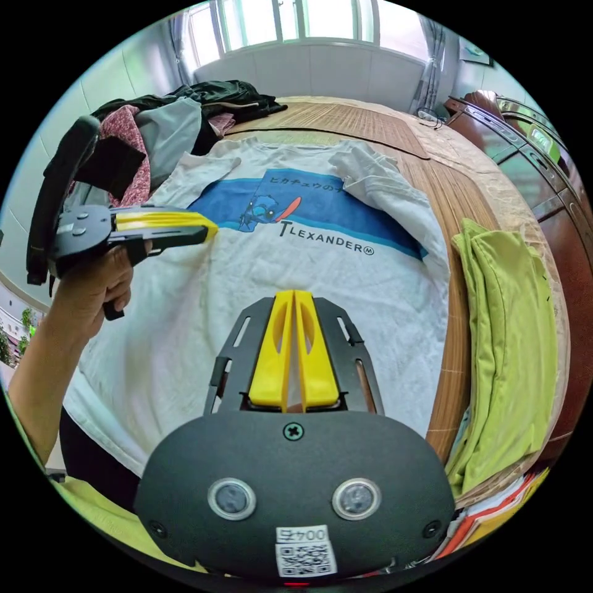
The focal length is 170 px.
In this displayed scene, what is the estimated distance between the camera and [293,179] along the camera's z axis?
0.265 metres

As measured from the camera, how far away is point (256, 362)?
0.238ft

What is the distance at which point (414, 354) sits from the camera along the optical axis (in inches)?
6.19

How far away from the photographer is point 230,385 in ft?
0.203

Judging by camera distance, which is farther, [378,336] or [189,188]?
[189,188]

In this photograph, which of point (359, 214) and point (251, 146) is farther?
point (251, 146)

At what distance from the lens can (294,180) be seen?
0.263 m

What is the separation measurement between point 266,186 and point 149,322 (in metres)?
0.287

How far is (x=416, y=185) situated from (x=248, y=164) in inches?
14.56

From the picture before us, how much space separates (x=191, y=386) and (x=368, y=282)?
0.771 feet

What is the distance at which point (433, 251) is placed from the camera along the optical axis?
174 mm

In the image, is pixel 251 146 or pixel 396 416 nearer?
pixel 396 416

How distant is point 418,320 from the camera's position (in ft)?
0.557

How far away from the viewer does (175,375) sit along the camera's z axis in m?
0.162

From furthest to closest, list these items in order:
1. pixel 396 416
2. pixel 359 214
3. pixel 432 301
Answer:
pixel 359 214, pixel 432 301, pixel 396 416

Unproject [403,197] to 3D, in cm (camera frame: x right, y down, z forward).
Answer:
(15.8, -14.9, 19.8)

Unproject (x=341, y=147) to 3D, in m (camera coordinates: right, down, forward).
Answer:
(0.108, -0.356, 0.303)

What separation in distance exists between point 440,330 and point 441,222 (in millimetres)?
212

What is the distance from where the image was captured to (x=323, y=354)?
0.246 ft

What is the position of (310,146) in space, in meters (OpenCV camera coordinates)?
(0.036, -0.363, 0.313)

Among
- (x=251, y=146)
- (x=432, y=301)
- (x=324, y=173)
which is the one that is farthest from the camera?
(x=251, y=146)

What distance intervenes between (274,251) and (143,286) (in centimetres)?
21.9

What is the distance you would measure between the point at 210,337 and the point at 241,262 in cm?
9.7
